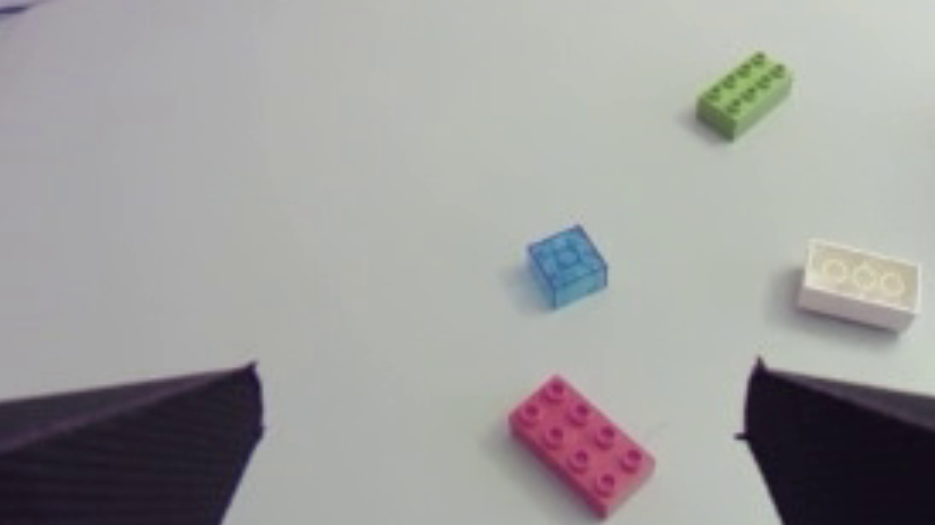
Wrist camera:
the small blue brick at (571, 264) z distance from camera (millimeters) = 390
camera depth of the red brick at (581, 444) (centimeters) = 32.5
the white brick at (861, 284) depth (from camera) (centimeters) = 37.1
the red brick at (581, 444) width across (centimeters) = 3.6
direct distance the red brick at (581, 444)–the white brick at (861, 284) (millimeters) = 172
